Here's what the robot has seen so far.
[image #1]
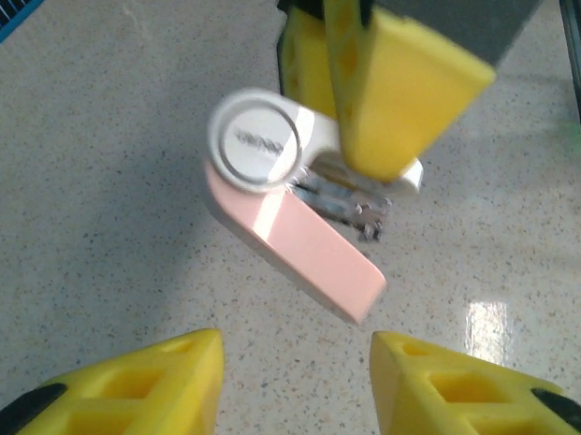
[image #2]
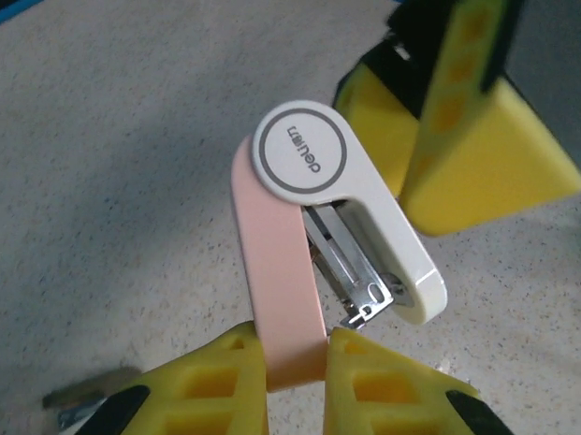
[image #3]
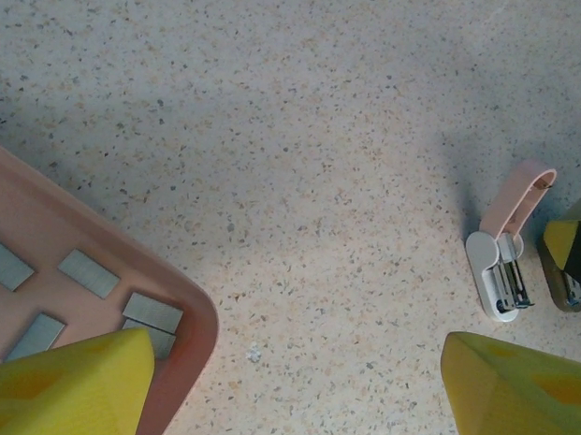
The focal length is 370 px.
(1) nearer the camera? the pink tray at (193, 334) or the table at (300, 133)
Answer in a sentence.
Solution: The nearer one is the pink tray.
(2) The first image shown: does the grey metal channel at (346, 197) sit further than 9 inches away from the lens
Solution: No
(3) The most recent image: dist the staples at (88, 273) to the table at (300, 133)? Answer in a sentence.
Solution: It's about 5.8 inches.
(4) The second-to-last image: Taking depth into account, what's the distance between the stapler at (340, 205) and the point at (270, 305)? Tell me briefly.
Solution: Roughly 1.2 inches.
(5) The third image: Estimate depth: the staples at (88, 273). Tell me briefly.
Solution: Depth: 7.0 inches.
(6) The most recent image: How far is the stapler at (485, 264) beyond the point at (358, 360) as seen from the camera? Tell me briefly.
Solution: Around 1.3 inches, I think.
